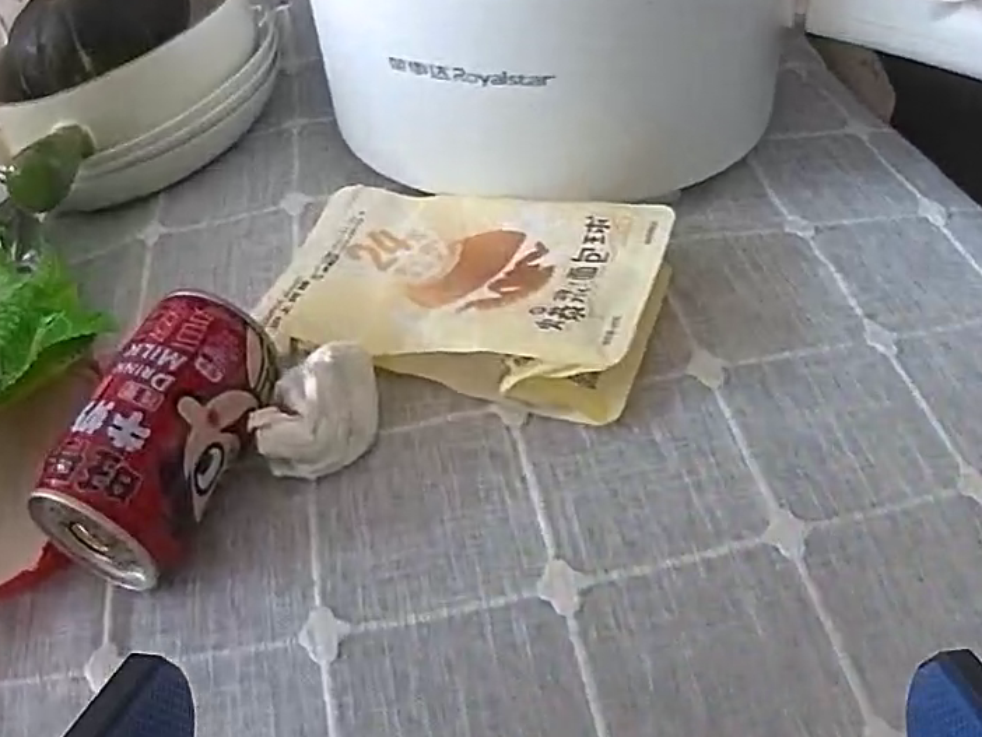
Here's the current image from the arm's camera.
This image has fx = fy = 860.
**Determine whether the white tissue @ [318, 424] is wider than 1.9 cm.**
Yep.

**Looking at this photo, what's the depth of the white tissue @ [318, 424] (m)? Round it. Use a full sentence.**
In this image, the depth of the white tissue @ [318, 424] is roughly 0.26 m.

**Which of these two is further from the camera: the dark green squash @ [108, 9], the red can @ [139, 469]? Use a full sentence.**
Between the dark green squash @ [108, 9] and the red can @ [139, 469], the one lying at greater depth is the dark green squash.

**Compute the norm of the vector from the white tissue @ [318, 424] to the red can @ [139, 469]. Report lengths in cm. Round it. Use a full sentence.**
The vector from the white tissue @ [318, 424] to the red can @ [139, 469] has a length of 6 cm.

